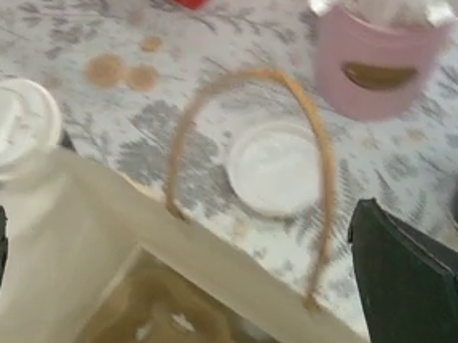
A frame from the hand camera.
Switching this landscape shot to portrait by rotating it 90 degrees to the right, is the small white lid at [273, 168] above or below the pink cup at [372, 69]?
above
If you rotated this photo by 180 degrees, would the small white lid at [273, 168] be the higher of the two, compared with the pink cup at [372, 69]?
yes
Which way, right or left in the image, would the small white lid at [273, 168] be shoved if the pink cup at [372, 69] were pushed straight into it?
left
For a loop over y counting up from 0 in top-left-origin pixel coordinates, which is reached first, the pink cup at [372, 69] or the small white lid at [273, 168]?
the pink cup
